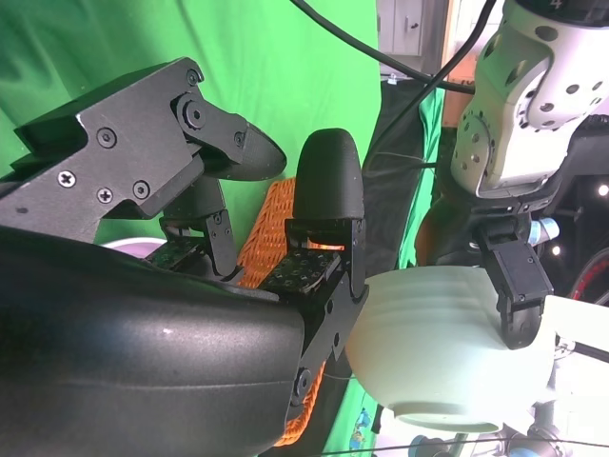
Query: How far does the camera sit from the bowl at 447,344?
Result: Depth: 257 mm.
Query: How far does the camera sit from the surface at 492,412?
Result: Depth: 260 mm.
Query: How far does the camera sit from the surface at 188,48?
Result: Depth: 264 mm.
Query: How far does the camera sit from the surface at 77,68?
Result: Depth: 187 mm.
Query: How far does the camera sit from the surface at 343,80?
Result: Depth: 592 mm.
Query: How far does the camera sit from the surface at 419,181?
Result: Depth: 1123 mm.
